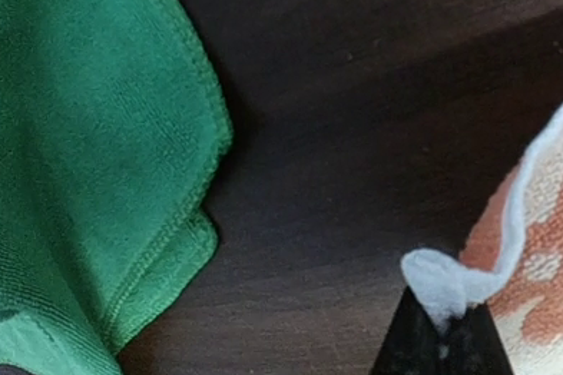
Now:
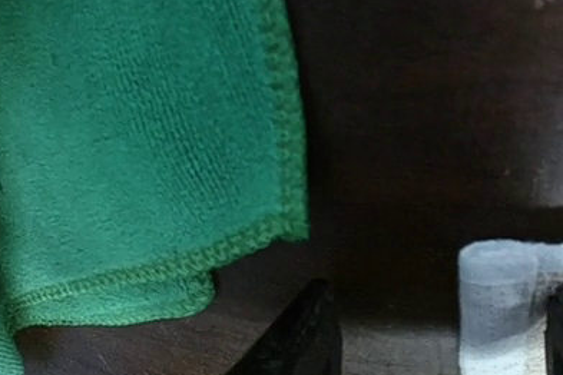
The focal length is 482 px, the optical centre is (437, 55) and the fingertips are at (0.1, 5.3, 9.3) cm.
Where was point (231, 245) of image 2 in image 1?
[200, 179]
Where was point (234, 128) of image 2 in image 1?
[181, 98]
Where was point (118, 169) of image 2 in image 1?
[127, 157]
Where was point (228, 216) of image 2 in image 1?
[195, 160]
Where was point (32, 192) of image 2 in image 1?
[88, 209]
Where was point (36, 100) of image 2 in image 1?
[74, 140]
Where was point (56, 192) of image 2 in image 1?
[101, 199]
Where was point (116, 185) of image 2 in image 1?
[130, 171]
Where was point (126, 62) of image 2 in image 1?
[112, 84]
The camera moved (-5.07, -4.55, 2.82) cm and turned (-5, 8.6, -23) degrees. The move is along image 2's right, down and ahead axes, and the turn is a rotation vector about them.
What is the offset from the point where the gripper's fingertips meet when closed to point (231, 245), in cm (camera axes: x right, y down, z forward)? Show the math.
In image 1: (200, 179)
Lens distortion: too large to triangulate
Depth by eye ≈ 8.5 cm
Right of the camera ≈ -4.1 cm
Down from the camera ≈ 3.8 cm
From the fingertips = (right, down, depth) - fingertips = (-4.1, 3.8, 8.5) - (0.1, 5.3, 9.3) = (-4.2, -1.5, -0.8) cm
Would the fingertips close on that exact spot? maybe
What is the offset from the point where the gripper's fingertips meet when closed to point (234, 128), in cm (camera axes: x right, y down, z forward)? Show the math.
In image 1: (181, 98)
Lens distortion: too large to triangulate
Depth by eye ≈ 8.6 cm
Right of the camera ≈ -3.9 cm
Down from the camera ≈ 1.4 cm
From the fingertips = (right, down, depth) - fingertips = (-3.9, 1.4, 8.6) - (0.1, 5.3, 9.3) = (-4.0, -3.9, -0.7) cm
Would the fingertips close on that exact spot? no
